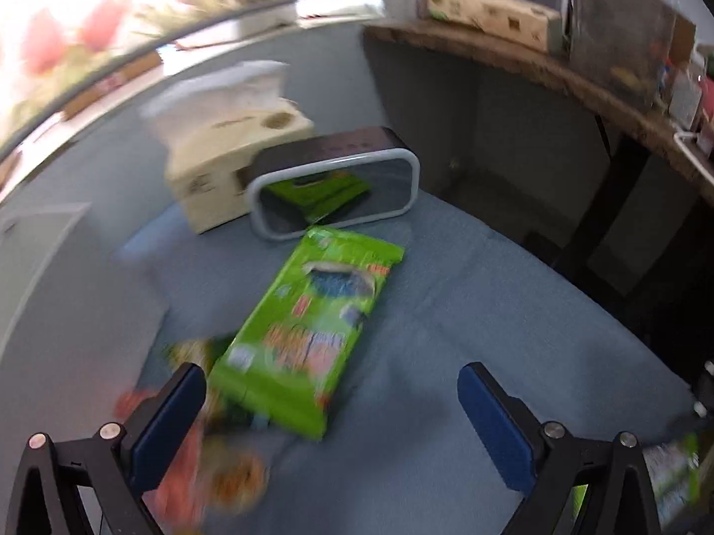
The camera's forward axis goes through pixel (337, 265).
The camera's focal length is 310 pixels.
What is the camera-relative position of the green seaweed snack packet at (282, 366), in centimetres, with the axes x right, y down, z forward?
(-3.1, 5.5, 17.9)
